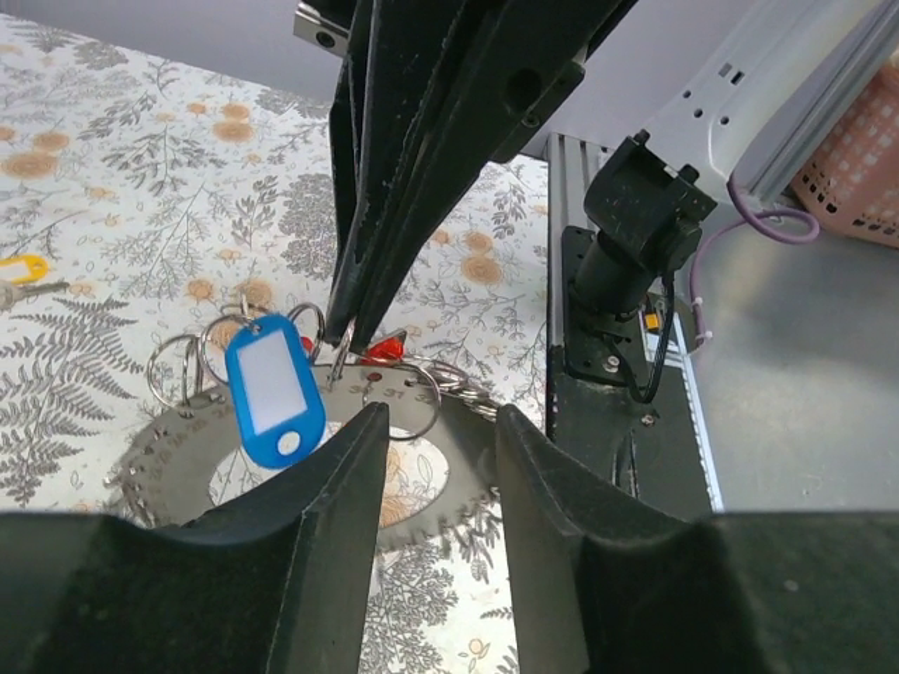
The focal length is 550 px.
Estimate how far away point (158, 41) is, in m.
0.673
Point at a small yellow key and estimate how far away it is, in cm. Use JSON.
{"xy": [25, 273], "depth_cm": 39.2}
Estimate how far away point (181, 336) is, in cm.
38.9
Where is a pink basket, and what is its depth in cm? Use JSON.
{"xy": [847, 186], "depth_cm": 66.8}
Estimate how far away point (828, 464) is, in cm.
44.5
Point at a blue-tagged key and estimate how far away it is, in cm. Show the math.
Position in the image: (278, 406)
Opposite edges: (233, 401), (315, 381)
Apparent size = √((315 − 233)² + (401 − 381)²) = 84 px
Real size ≈ 2.2 cm
Distance from the camera = focal length × real size / apparent size = 550 × 2.2 / 84 = 14.4 cm
